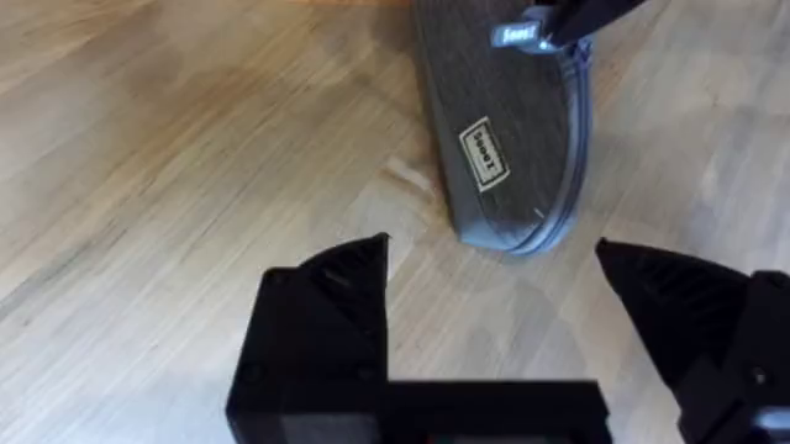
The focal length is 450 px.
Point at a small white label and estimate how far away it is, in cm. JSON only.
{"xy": [478, 141], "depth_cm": 25.7}
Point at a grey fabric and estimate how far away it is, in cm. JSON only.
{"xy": [498, 84], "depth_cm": 24.7}
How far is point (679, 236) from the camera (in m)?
0.313
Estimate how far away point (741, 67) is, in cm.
39.7
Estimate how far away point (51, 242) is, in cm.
22.5
